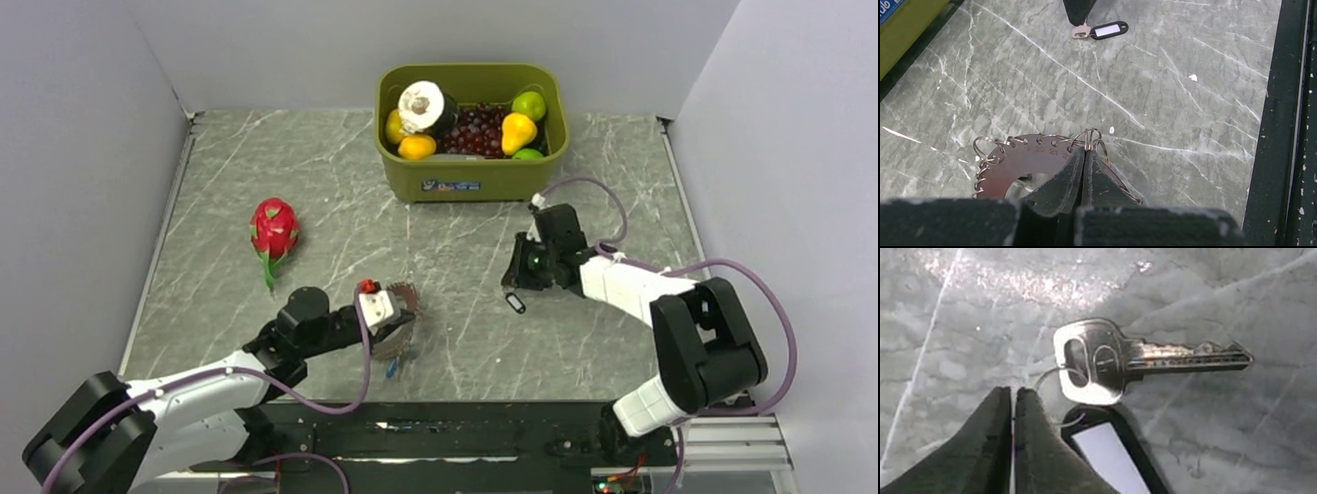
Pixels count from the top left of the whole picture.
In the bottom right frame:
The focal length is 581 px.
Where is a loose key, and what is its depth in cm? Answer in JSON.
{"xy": [1147, 356], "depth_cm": 16.0}
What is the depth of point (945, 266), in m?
0.179
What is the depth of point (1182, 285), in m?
0.149
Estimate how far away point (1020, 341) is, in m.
0.176
